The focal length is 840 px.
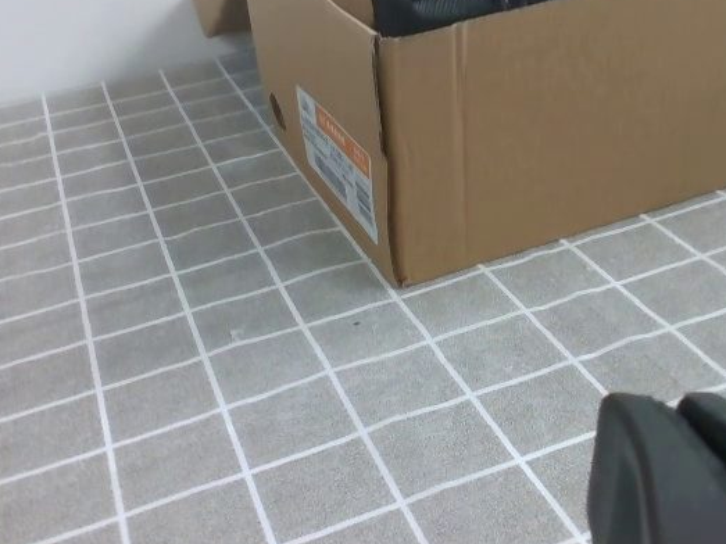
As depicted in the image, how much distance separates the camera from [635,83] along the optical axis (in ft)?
1.322

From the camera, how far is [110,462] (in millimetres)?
339

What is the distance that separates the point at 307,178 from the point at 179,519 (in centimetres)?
26.6

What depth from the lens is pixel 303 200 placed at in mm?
507

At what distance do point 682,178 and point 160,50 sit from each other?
0.459 m

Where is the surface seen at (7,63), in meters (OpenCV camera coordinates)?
(-0.288, -0.170, 0.685)

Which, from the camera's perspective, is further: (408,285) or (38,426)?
(408,285)

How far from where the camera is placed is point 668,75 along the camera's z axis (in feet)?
1.339

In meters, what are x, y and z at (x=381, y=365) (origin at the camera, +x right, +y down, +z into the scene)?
(0.008, 0.042, 0.373)

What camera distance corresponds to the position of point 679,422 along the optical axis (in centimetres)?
9.7

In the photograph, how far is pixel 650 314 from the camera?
388 mm

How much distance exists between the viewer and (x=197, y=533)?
0.305 meters

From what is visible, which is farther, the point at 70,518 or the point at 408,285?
the point at 408,285

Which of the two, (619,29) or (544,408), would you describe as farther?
(619,29)

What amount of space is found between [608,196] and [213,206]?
230 millimetres

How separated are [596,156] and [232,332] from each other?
0.649 ft

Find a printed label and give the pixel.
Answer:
(336, 165)

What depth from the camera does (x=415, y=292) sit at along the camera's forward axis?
0.418m
